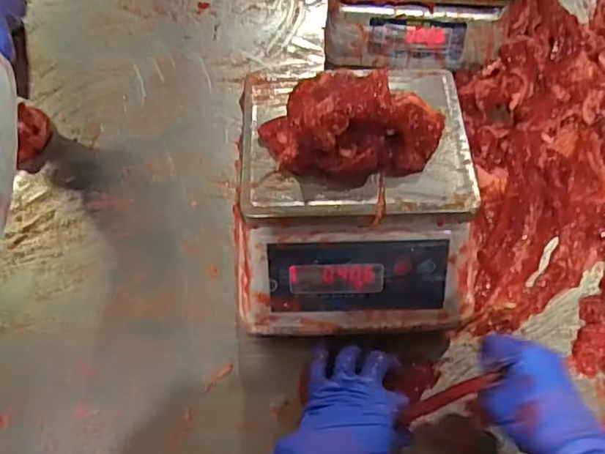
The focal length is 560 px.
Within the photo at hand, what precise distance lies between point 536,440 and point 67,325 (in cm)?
46.6

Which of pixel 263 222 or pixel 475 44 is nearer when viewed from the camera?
pixel 263 222

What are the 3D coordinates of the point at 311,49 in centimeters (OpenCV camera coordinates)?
(1.3, -24.9, 78.6)

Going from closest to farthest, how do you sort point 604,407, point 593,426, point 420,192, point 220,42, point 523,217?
point 593,426, point 420,192, point 604,407, point 523,217, point 220,42

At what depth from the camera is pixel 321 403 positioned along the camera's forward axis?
19.28 inches

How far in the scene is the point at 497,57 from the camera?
71.8 centimetres

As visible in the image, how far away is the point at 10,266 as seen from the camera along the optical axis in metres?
0.630

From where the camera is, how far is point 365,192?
0.486 meters

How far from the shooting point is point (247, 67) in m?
0.769

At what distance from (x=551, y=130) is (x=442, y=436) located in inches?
15.16

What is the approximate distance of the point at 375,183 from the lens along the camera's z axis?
0.492 metres

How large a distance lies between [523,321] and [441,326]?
0.103m

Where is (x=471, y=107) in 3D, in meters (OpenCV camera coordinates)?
(0.214, -0.152, 0.712)

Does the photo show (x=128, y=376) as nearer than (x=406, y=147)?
No

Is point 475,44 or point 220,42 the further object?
point 220,42

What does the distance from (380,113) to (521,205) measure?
0.248 m

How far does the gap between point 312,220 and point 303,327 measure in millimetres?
117

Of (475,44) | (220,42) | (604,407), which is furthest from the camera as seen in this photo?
(220,42)

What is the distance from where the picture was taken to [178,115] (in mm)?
730

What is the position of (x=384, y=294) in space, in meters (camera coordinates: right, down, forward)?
(0.077, 0.064, 0.530)

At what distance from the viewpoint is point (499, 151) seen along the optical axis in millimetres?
671

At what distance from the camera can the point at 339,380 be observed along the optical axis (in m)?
0.501

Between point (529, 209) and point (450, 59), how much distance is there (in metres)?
0.227
